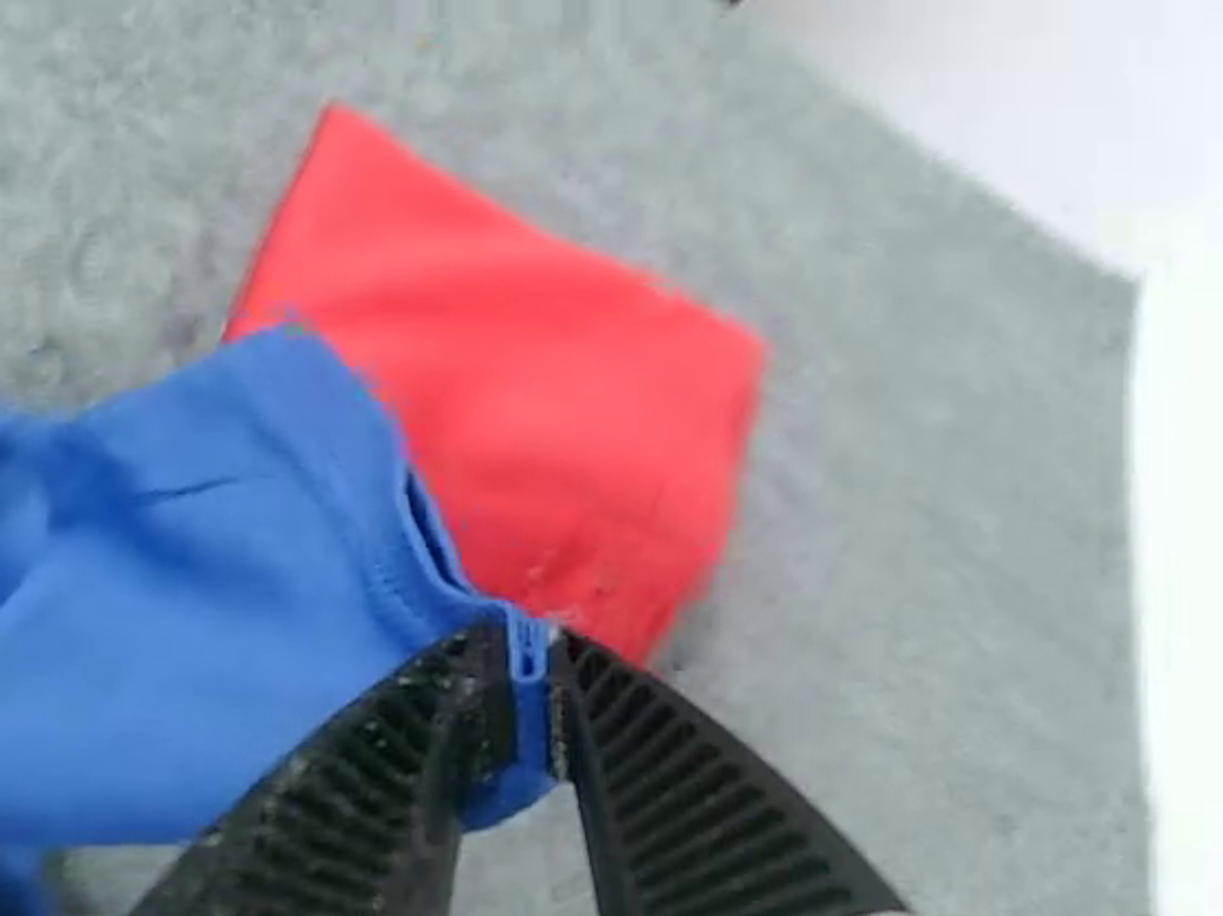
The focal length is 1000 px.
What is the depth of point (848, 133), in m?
0.452
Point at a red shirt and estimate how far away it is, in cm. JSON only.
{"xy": [539, 422], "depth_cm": 29.2}
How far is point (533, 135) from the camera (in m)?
0.360
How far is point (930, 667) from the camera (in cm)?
40.4
